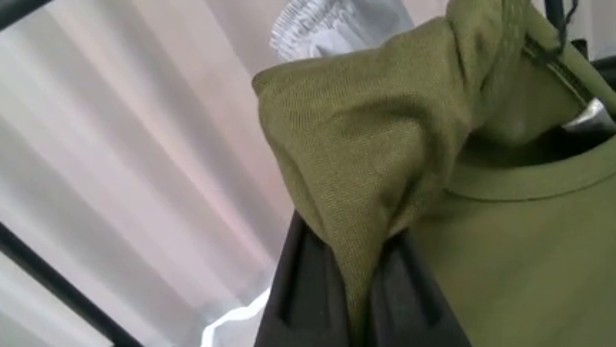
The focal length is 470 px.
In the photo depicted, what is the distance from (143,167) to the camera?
1.212 m

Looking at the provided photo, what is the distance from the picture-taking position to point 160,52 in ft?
3.612

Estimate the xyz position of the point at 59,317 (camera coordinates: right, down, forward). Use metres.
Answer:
(-0.738, 0.429, 1.331)

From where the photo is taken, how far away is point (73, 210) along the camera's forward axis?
1194 millimetres

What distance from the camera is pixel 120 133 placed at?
1151 mm

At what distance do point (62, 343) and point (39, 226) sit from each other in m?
0.447

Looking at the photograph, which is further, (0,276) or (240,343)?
(240,343)

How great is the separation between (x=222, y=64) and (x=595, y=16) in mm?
1226

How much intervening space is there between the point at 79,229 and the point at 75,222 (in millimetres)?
25

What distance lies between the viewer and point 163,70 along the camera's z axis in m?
1.120

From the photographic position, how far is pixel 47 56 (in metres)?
1.012

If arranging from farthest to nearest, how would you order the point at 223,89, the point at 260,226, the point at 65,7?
the point at 260,226, the point at 223,89, the point at 65,7

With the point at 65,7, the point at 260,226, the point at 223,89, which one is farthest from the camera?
the point at 260,226

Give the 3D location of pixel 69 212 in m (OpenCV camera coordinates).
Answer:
(-0.623, 0.101, 1.188)

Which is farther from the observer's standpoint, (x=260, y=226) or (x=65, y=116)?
(x=260, y=226)

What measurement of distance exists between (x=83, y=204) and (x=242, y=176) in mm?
429

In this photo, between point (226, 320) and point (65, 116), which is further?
point (226, 320)

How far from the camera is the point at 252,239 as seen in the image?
1.452 metres

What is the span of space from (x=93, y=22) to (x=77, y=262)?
0.633 meters

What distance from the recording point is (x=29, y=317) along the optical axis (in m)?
1.293

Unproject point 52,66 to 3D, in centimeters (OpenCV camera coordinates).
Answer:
(-56.8, -23.7, 102.4)

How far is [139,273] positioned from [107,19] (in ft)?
2.362

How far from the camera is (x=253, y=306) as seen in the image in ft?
5.154
